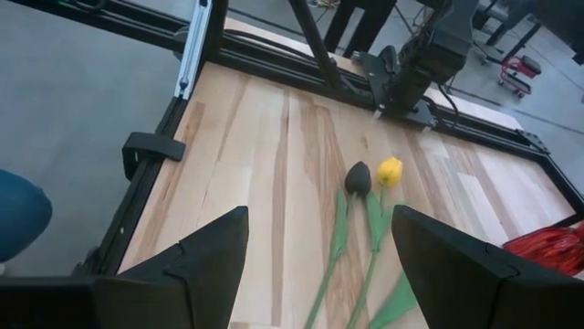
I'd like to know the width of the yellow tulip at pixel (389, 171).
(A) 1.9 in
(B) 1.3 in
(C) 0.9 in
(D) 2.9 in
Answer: B
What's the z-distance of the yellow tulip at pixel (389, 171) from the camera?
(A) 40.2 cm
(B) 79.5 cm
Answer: A
